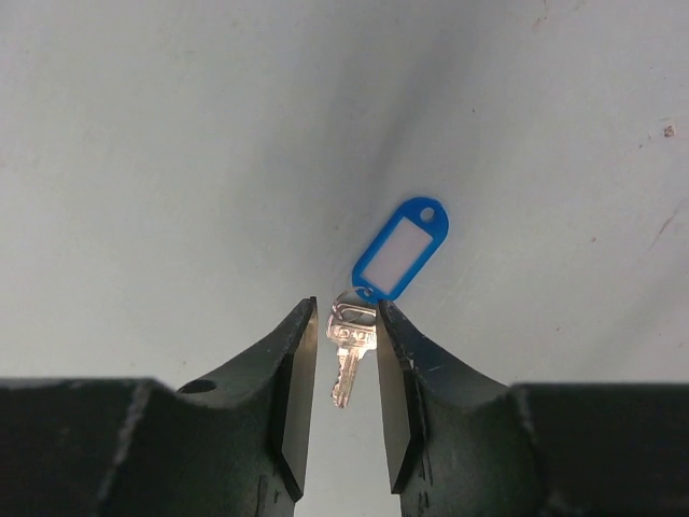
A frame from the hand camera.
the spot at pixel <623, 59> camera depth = 5.9 inches.
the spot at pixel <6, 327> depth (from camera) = 7.3 inches.
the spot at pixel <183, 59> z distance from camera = 5.9 inches.
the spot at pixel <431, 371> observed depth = 3.3 inches.
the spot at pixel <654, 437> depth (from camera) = 1.2 inches.
